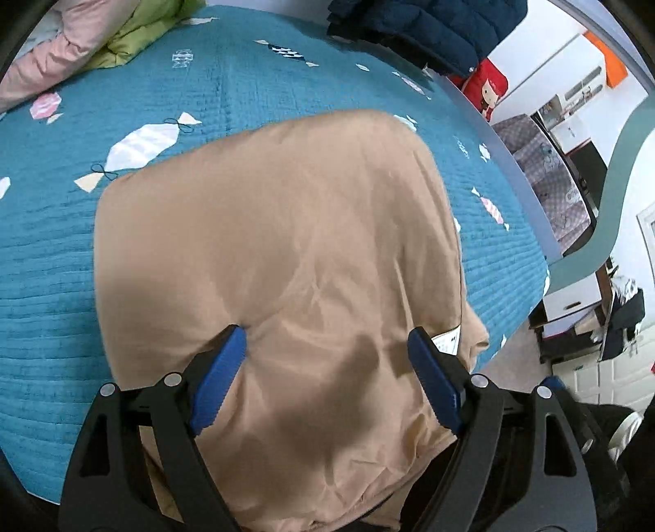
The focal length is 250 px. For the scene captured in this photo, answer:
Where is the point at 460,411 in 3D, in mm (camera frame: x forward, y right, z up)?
(60, 41, -46)

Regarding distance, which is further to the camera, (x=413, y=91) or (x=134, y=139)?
(x=413, y=91)

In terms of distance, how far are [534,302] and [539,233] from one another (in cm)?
35.6

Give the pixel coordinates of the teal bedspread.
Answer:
[49,254]

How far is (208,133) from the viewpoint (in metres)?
0.24

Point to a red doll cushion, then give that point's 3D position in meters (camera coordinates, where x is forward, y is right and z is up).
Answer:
(486, 88), at (0.940, 0.903, 1.000)

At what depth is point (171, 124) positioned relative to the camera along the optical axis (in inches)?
8.92

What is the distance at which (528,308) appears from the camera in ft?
1.52

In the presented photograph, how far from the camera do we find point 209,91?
273mm

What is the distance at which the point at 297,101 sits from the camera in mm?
342

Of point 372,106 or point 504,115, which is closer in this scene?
point 372,106

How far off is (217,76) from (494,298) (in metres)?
0.61

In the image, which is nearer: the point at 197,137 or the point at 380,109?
the point at 197,137

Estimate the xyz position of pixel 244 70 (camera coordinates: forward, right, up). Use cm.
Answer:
(32.6, -14.7, 34.1)

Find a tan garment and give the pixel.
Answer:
(286,254)

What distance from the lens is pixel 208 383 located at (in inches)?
2.77

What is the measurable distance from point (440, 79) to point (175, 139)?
4.003 feet

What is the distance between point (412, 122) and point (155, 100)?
0.54m

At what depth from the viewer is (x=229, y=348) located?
0.295 feet

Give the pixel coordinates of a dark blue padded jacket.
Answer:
(425, 29)

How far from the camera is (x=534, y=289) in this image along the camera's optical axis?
0.52m
